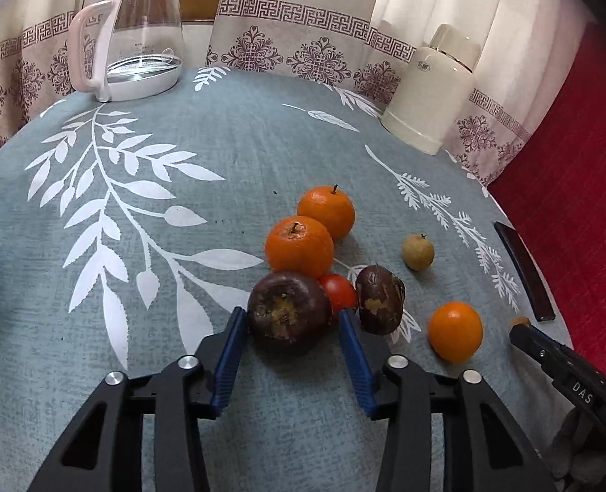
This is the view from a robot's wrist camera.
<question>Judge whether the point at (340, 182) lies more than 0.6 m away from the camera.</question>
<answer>No</answer>
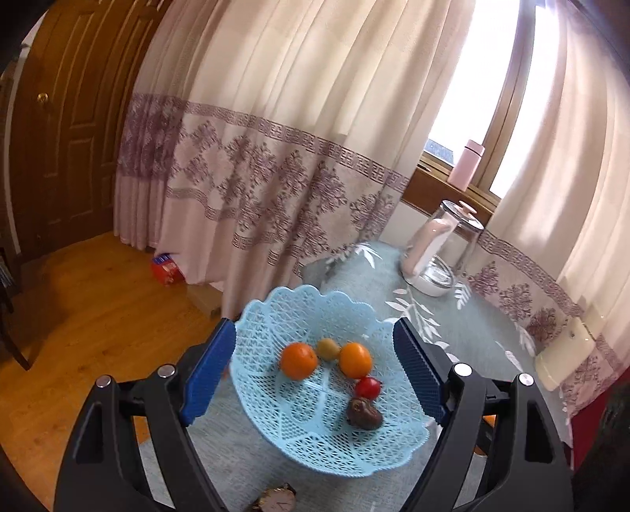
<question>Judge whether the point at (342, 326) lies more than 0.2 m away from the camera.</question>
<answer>Yes</answer>
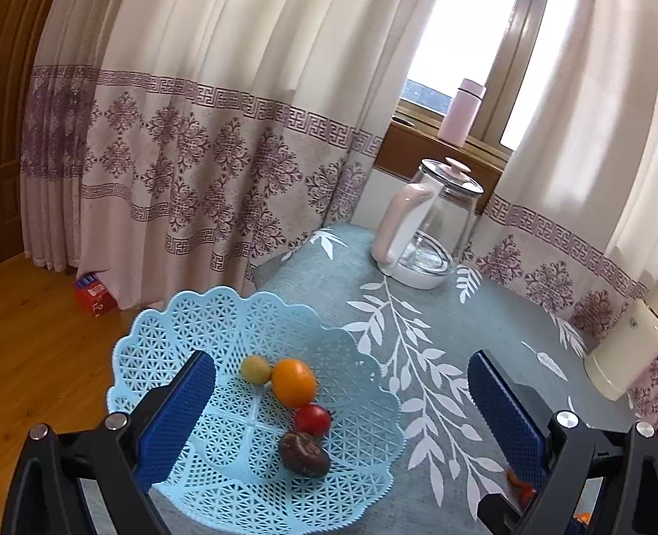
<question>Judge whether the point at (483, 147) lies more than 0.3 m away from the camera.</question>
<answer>Yes</answer>
